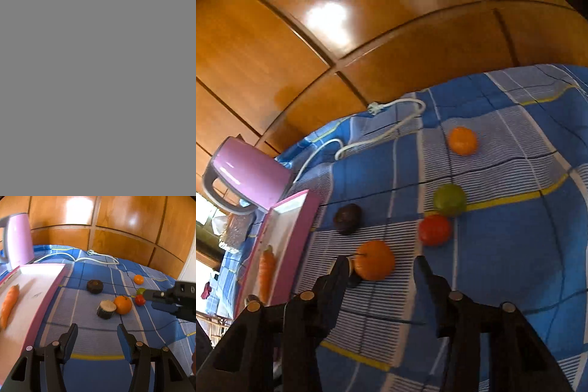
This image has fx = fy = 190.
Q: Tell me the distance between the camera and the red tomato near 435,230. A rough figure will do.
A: 15 cm
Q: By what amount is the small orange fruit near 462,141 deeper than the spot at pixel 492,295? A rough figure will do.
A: 8 cm
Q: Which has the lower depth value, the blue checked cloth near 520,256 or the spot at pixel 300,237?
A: the blue checked cloth near 520,256
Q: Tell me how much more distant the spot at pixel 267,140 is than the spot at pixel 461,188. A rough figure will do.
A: 36 cm
